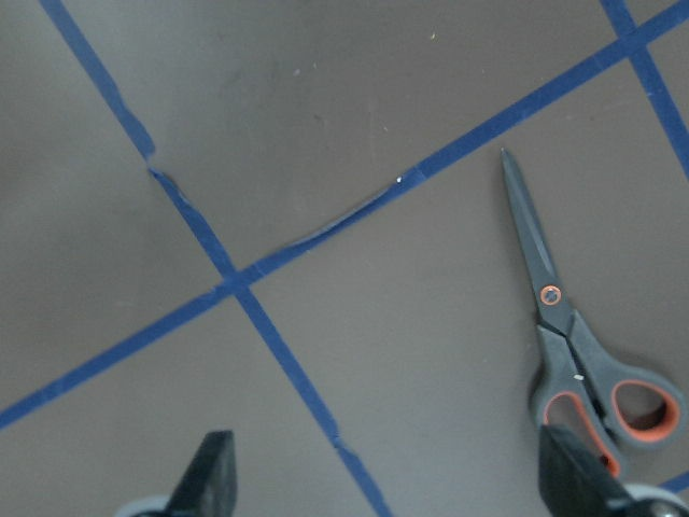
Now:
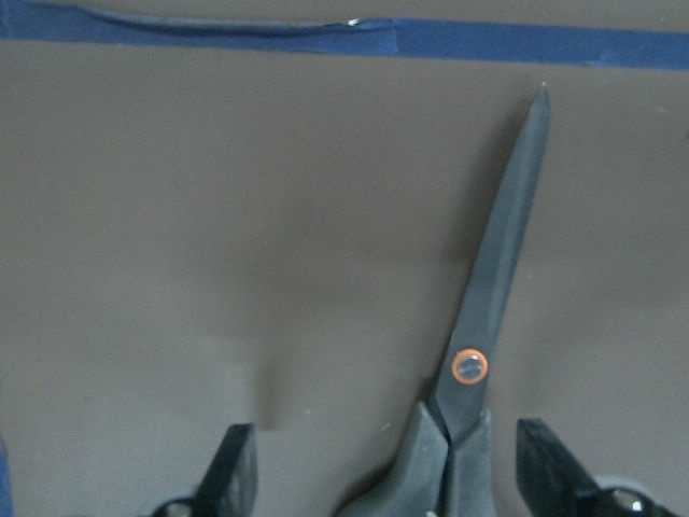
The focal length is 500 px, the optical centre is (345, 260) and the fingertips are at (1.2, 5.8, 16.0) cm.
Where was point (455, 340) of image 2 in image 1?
[536, 287]
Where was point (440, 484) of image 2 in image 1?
[573, 358]
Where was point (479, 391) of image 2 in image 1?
[563, 304]
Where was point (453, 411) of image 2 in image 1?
[557, 321]
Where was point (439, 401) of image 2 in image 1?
[546, 319]
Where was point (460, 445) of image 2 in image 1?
[570, 334]
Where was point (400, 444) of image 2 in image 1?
[540, 351]
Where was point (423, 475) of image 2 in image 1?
[560, 359]
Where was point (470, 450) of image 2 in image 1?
[577, 334]
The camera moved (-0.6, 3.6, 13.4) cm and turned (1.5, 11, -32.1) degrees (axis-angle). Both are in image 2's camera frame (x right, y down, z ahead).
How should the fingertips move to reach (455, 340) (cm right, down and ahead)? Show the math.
Same point in image 1: (536, 287)
Lens distortion: small
Corrected for the turn = (536, 287) rotated by (-1.5, -11, 32.1) degrees = (393, 366)
Disparity in x = 393 - 455 = -62 px
Pixels from centre = 393 - 345 = 48 px
Depth = (focal length * move right - pixels from centre * move ahead) / disparity = (500 * (-0.6) - 48 * 13.4) / (-62) = (-300 - 643.2) / (-62) = -943.2 / (-62) = 15.2 cm
Right of the camera = (x - centre x) * depth / focal length = (455 - 345) * 15.2 / 500 = 3.3 cm
Down from the camera = (y - centre y) * depth / focal length = (340 - 260) * 15.2 / 500 = 2.4 cm
From the fingertips = (right, down, depth) - fingertips = (3.3, 2.4, 15.2) - (1.2, 5.8, 16.0) = (2.1, -3.4, -0.8) cm
Would closing now pinch that exact spot? no
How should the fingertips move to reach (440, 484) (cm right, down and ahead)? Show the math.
Same point in image 1: (573, 358)
Lens distortion: small
Corrected for the turn = (573, 358) rotated by (-1.5, -11, 32.1) degrees = (387, 442)
Disparity in x = 387 - 440 = -53 px
Pixels from centre = 387 - 345 = 42 px
Depth = (focal length * move right - pixels from centre * move ahead) / disparity = (500 * (-0.6) - 42 * 13.4) / (-53) = (-300 - 562.8) / (-53) = -862.8 / (-53) = 16.3 cm
Right of the camera = (x - centre x) * depth / focal length = (440 - 345) * 16.3 / 500 = 3.1 cm
Down from the camera = (y - centre y) * depth / focal length = (484 - 260) * 16.3 / 500 = 7.3 cm
From the fingertips = (right, down, depth) - fingertips = (3.1, 7.3, 16.3) - (1.2, 5.8, 16.0) = (1.9, 1.5, 0.3) cm
Would closing now pinch that exact spot? maybe
